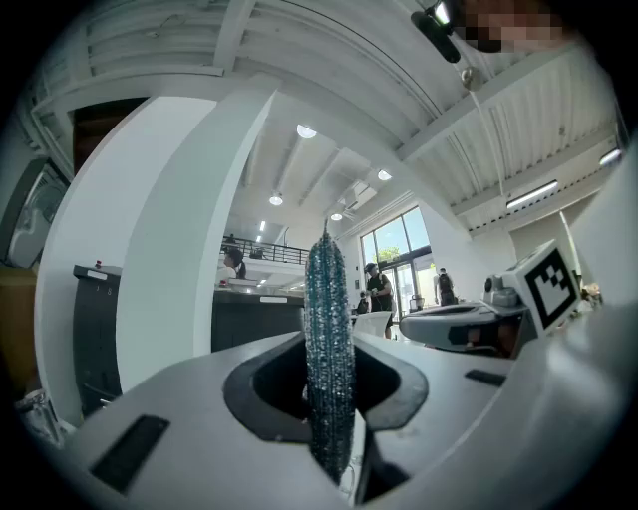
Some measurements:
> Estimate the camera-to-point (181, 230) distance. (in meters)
0.299 meters
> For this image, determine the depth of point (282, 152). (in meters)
4.288 meters
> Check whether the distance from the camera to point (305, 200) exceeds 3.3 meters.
Yes
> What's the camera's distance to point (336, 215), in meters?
7.020 meters
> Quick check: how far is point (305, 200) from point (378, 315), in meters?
6.154 meters
